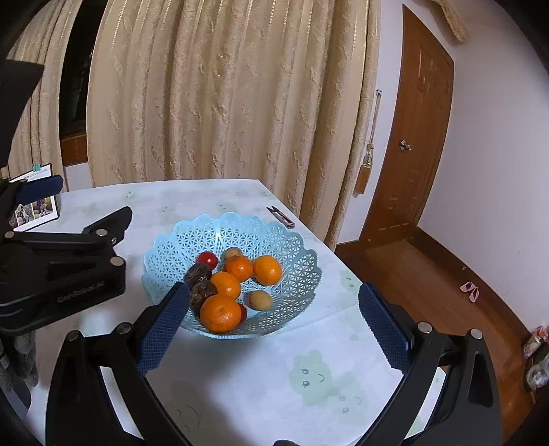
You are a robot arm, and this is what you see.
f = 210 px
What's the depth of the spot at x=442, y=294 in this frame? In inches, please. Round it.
Approx. 52 inches

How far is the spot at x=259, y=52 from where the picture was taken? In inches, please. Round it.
Approx. 25 inches

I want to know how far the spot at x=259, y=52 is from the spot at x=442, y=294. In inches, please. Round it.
Approx. 83 inches

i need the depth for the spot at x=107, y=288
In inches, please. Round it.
Approx. 3 inches

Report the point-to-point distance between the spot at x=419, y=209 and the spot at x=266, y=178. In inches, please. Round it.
Approx. 74 inches

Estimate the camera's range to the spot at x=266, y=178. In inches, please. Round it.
Approx. 34 inches

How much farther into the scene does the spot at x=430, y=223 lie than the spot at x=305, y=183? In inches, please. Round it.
Approx. 33 inches

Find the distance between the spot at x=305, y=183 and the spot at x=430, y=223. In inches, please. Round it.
Approx. 70 inches

